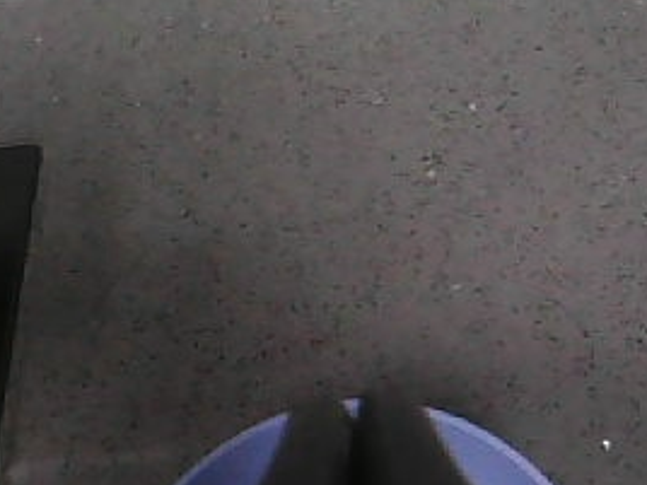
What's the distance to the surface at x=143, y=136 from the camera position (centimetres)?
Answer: Maybe 55.0 centimeters.
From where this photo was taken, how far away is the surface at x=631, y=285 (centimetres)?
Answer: I'd estimate 46.4 centimeters.
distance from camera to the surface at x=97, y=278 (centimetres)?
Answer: Its depth is about 51.2 centimeters.
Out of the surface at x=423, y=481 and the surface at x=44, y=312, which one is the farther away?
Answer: The surface at x=44, y=312 sits farther back.
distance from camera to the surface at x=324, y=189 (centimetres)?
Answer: It's 51.6 centimeters away.
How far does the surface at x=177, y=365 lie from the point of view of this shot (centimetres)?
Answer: It's roughly 48.1 centimeters from the lens.
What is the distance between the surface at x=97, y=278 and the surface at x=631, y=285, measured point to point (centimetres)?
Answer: The distance is about 22.3 centimeters.
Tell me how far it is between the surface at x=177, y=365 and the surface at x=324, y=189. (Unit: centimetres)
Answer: About 10.0 centimeters.
